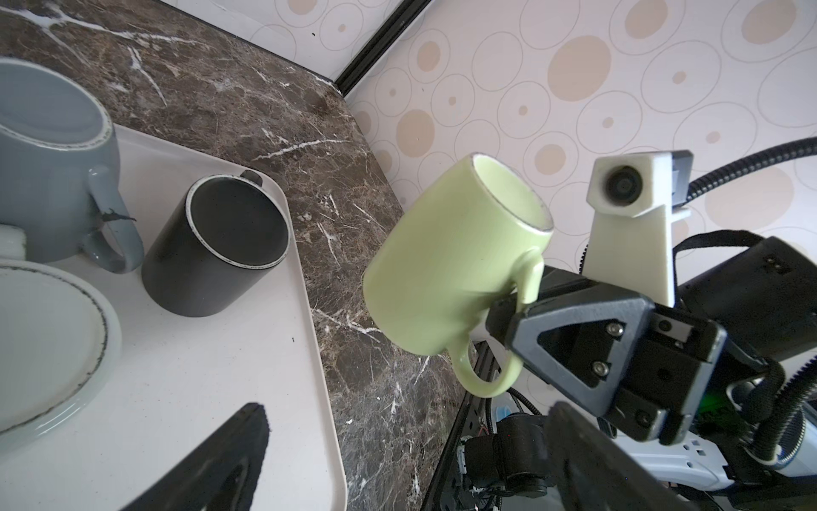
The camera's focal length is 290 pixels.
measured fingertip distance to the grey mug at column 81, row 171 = 21.4 centimeters.
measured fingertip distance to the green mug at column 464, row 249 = 7.6 centimeters.
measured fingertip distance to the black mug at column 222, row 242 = 18.0 centimeters.
